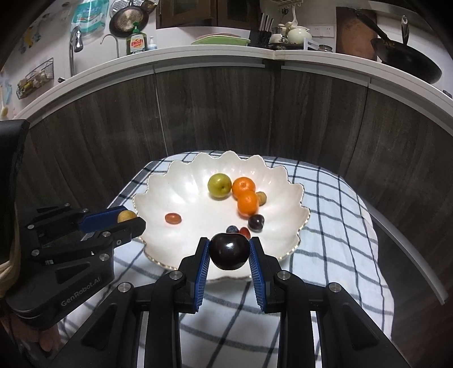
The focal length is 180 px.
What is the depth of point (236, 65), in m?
0.479
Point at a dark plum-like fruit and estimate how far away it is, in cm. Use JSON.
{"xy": [228, 251], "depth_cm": 10.5}
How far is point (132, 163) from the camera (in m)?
0.520
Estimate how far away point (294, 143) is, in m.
0.612
